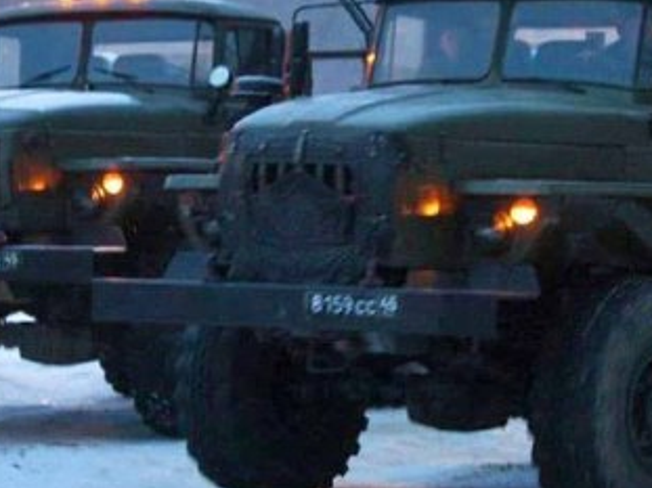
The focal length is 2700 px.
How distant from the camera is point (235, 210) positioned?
12195 millimetres

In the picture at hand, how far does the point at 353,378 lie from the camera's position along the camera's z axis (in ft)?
40.9

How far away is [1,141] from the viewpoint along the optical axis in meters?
15.3

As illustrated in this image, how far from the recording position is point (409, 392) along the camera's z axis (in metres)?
12.2

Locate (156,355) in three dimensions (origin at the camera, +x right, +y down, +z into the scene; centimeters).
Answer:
(-96, 63, 1531)

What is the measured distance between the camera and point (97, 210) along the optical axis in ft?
50.6

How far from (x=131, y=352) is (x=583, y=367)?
439cm

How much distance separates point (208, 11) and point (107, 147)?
1306 mm

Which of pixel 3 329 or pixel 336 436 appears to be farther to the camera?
pixel 3 329

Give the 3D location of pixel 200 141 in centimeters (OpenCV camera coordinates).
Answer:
(-75, -61, 1614)

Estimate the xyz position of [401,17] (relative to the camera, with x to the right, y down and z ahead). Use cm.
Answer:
(37, -111, 1322)

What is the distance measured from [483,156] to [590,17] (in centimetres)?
133

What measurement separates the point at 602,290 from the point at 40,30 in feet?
18.4

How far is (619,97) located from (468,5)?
2.91 feet

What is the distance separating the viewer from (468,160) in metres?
11.9

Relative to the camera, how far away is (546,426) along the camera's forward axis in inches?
462

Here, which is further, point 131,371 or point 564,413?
point 131,371

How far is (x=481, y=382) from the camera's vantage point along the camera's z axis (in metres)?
12.2

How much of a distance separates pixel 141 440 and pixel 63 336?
0.76m

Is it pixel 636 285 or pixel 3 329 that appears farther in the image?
pixel 3 329

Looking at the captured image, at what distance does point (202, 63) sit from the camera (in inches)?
646
